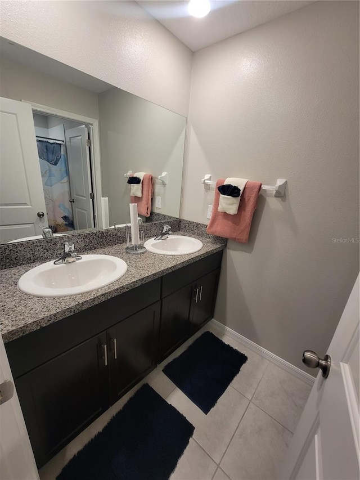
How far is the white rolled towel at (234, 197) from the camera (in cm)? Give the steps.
Edge pixels: (232, 177), (232, 215)
Actual size ≈ 27.9 cm
Size in pixels = 215 - 177 = 38 px
Focal length ≈ 190 px
Depth = focal length * actual size / size in pixels = 190 * 27.9 / 38 = 139.5 cm
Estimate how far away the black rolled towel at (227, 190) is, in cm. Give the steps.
Edge pixels: (217, 188), (240, 192)
Actual size ≈ 17.1 cm
Size in pixels = sqrt((240 - 217)^2 + (192 - 188)^2) = 23 px
Depth = focal length * actual size / size in pixels = 190 * 17.1 / 23 = 141.3 cm
